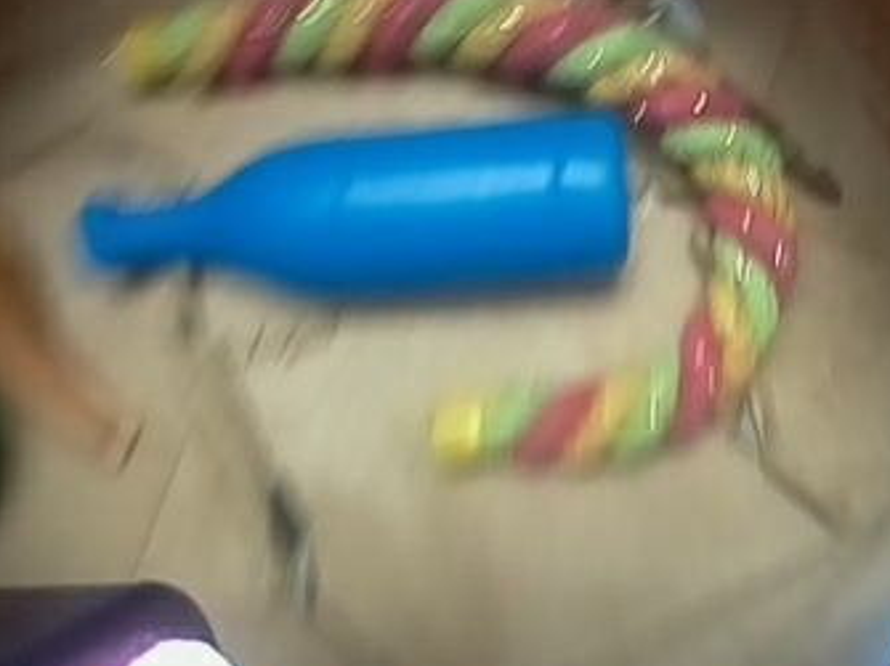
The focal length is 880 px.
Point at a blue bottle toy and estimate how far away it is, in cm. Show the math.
Position in the image: (482, 205)
Opposite edges: (85, 248), (629, 191)
Size in the image = √((629 - 85)² + (248 - 191)²) = 547 px
Real size ≈ 11.6 cm
Depth = focal length · real size / size in the image = 880 · 11.6 / 547 = 18.7 cm
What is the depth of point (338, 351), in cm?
19.1
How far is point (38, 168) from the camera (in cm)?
19.4
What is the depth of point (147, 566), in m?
0.18
